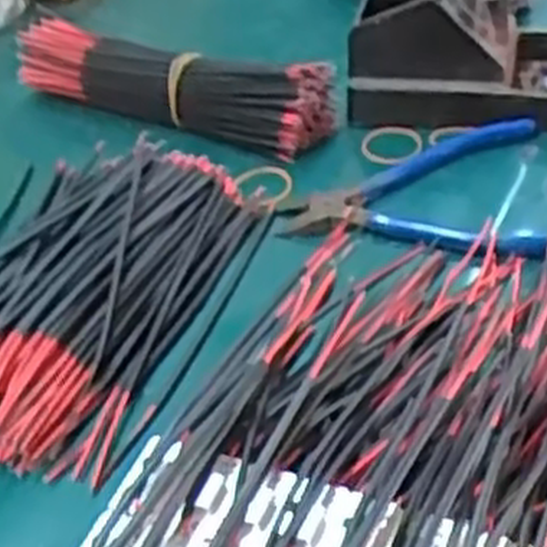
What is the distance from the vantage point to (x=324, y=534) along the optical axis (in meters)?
0.34

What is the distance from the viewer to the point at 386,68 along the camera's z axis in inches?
22.70

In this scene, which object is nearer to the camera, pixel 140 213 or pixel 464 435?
pixel 464 435

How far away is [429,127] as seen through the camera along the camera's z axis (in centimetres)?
58.6

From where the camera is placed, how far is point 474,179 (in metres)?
0.55

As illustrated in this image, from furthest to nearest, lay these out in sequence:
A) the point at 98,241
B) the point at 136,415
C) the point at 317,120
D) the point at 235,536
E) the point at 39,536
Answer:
the point at 317,120 > the point at 98,241 > the point at 136,415 > the point at 39,536 > the point at 235,536

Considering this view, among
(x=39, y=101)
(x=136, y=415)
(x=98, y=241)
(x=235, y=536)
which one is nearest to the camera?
(x=235, y=536)

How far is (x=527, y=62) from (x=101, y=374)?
1.080 feet

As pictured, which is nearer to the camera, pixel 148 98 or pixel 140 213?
pixel 140 213

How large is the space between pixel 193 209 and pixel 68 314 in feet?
0.32

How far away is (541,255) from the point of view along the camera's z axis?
19.28 inches

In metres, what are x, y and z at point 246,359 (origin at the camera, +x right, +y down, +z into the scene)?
(-0.011, 0.034, 0.410)

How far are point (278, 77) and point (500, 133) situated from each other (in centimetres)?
12.5

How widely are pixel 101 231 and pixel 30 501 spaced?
150mm

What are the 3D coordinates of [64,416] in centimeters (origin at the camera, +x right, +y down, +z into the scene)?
(-9.0, 6.2, 44.4)

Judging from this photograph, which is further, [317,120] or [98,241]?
[317,120]

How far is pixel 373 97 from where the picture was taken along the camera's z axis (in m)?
0.59

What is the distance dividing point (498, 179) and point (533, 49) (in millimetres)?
114

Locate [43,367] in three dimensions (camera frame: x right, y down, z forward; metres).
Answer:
(-0.100, 0.042, 0.454)

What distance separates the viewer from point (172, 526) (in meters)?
0.34

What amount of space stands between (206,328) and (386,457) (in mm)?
146

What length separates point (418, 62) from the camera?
569 millimetres

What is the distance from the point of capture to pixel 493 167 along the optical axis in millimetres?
553
